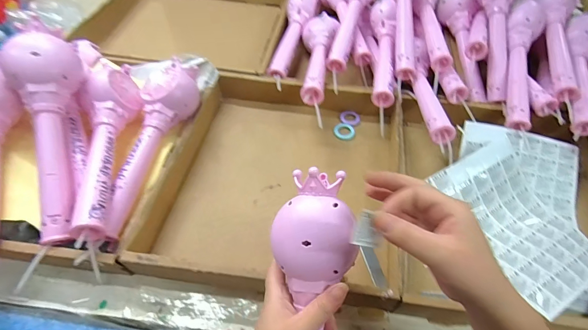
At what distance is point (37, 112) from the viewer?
46.9 cm

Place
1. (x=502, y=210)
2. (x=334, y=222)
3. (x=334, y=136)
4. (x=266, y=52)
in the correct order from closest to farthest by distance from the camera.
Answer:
(x=334, y=222)
(x=502, y=210)
(x=334, y=136)
(x=266, y=52)

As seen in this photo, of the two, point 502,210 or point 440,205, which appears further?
point 502,210

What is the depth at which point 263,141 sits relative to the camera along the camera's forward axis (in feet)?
1.944

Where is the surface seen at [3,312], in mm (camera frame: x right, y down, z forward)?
(-335, 172, 414)

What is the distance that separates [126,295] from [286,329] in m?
0.262

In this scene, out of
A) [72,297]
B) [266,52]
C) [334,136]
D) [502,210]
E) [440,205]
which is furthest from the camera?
[266,52]

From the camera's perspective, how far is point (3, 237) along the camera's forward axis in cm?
44.9

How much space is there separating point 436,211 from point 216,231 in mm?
333

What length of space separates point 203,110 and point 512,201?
53.6 centimetres

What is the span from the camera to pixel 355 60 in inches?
26.04

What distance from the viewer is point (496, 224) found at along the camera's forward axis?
1.564ft

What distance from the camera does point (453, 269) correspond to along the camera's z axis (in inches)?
9.02

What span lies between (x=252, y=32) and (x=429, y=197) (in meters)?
0.768

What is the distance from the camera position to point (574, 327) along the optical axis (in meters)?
0.340

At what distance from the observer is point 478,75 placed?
615 mm

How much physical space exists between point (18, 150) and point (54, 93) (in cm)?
11.0

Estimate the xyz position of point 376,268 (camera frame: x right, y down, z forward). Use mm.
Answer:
(116, 144, 446)

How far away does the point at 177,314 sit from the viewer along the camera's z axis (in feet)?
1.401

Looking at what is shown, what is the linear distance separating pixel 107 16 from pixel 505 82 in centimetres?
84.5

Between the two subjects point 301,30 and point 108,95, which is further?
point 301,30

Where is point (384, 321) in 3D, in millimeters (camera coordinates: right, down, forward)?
(116, 199, 406)

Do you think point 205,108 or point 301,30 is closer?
point 205,108
